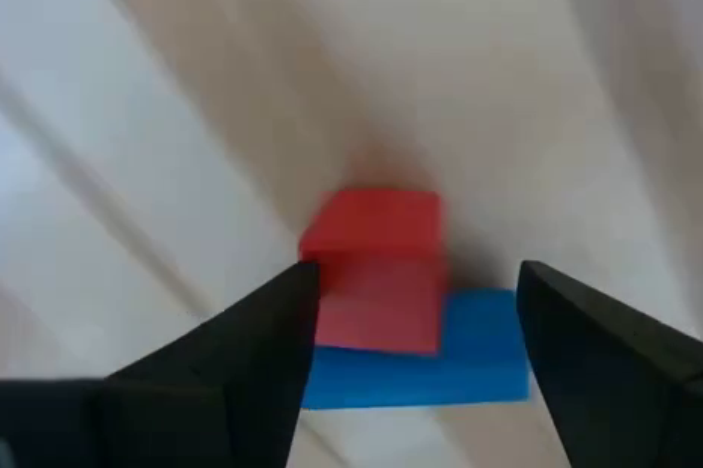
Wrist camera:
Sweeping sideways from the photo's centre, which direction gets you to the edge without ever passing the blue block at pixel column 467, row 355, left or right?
left
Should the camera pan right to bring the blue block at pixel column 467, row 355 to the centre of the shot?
yes
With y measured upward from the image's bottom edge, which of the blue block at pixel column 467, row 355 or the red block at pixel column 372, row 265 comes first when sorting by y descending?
the red block
